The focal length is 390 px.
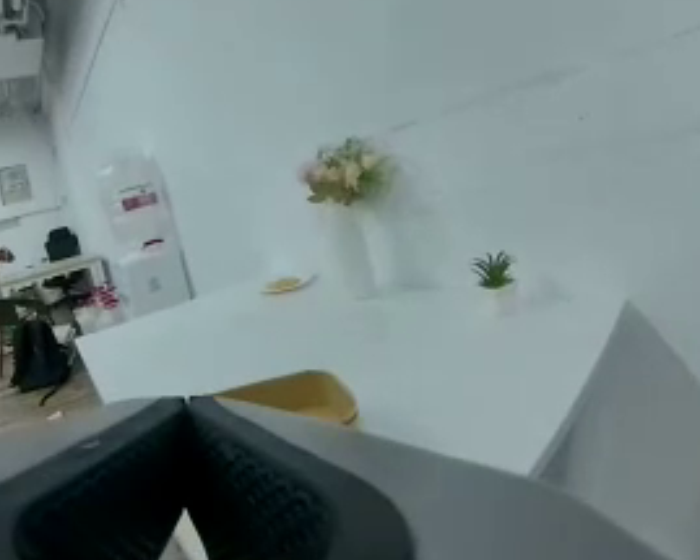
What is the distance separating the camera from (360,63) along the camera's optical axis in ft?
2.414

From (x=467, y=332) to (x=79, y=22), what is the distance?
9.727 ft

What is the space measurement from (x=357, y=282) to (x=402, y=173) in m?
0.229

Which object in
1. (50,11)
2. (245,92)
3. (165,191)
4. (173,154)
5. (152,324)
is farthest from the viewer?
(50,11)

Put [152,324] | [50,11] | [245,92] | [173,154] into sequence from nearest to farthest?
[152,324] < [245,92] < [173,154] < [50,11]

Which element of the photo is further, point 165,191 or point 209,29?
point 165,191

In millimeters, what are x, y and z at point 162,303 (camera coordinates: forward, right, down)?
(1650, -821, 128)

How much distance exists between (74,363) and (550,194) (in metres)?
3.117

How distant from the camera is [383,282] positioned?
0.905 meters

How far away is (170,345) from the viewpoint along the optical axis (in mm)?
739

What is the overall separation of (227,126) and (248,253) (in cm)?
42.4

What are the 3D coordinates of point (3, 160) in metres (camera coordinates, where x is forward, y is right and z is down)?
(3.568, -4.349, -1.458)

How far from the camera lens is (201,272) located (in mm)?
1599

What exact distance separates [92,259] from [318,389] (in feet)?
11.470

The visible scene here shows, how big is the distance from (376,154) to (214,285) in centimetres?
100.1

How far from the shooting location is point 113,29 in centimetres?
151.4

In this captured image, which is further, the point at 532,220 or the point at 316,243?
the point at 316,243

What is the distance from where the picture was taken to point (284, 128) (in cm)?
95.1

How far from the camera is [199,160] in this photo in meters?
1.320

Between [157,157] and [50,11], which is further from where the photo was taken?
[50,11]

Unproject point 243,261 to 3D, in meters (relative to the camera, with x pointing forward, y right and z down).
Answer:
(1.316, -0.353, -0.057)

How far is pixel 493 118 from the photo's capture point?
621 millimetres

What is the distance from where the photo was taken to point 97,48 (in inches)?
69.45
